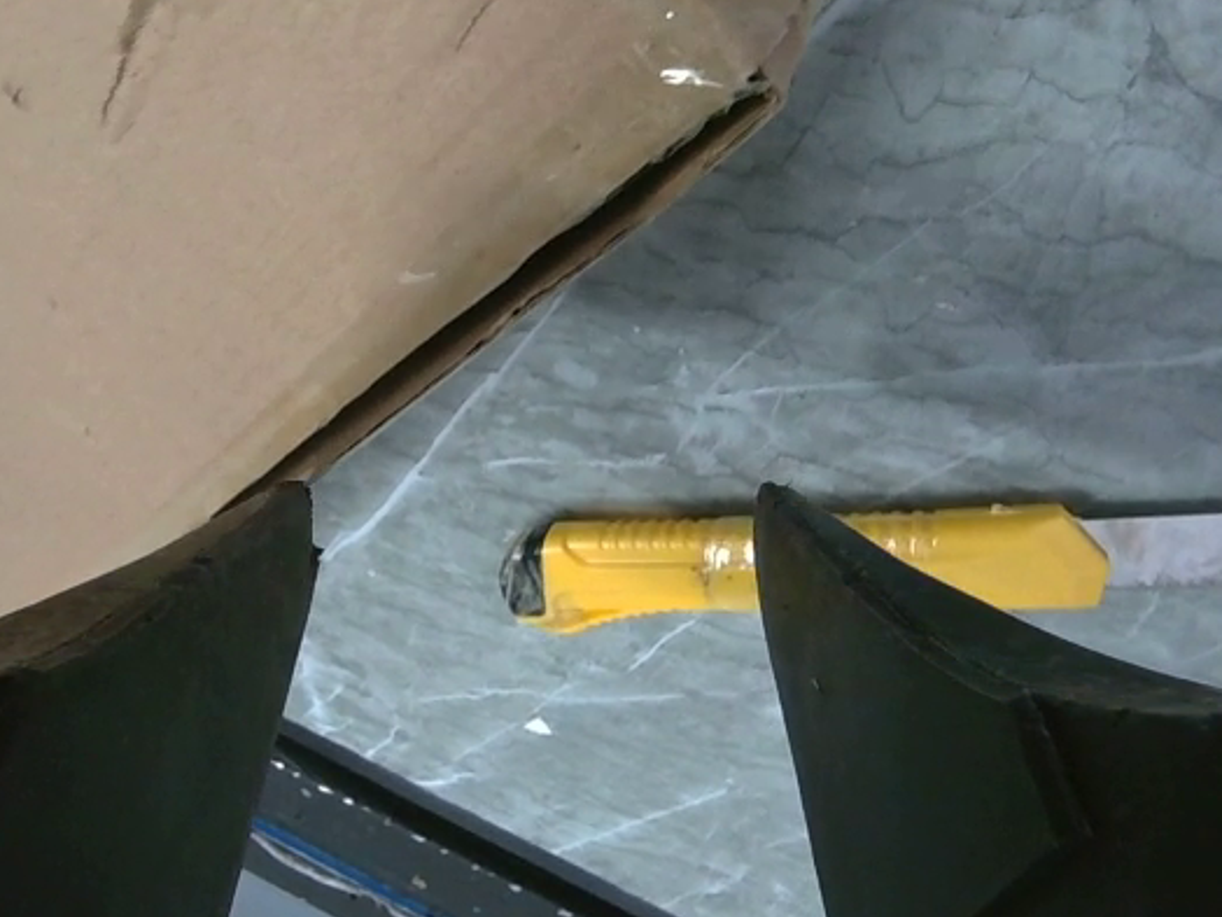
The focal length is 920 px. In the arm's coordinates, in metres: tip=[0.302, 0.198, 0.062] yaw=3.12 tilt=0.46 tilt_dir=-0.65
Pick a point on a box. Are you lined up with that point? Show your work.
Box: at (201, 136)
Spot straight below the gripper: (629, 356)
Gap right in the picture ≈ -0.035 m
Gap up in the picture ≈ 0.061 m
Picture right, in the arm's axes = (cos(yaw), sin(yaw)) = (cos(3.12), sin(3.12)) = (-1.000, 0.022)
Picture up, in the arm's axes = (-sin(yaw), cos(yaw)) = (-0.022, -1.000)
Move = gap right × picture right + gap up × picture up = -0.035 × (-1.000, 0.022) + 0.061 × (-0.022, -1.000) = (0.034, -0.062) m
New position = tip + move = (0.302, 0.198) + (0.034, -0.062) = (0.336, 0.136) m
Distance to move = √(0.034² + (-0.062)²) = 0.071 m
Lined up (within 0.02 m)? 0.071 ≥ 0.02, so no
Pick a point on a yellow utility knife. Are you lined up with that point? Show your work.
Yellow utility knife: at (574, 575)
Spot straight below the gripper: (629, 356)
Gap right in the picture ≈ -0.006 m
Gap up in the picture ≈ -0.052 m
Picture right, in the arm's axes = (cos(yaw), sin(yaw)) = (cos(3.12), sin(3.12)) = (-1.000, 0.022)
Picture up, in the arm's axes = (-sin(yaw), cos(yaw)) = (-0.022, -1.000)
Move = gap right × picture right + gap up × picture up = -0.006 × (-1.000, 0.022) + (-0.052) × (-0.022, -1.000) = (0.007, 0.052) m
New position = tip + move = (0.302, 0.198) + (0.007, 0.052) = (0.309, 0.250) m
Distance to move = √(0.007² + 0.052²) = 0.052 m
Lined up (within 0.02 m)? 0.052 ≥ 0.02, so no
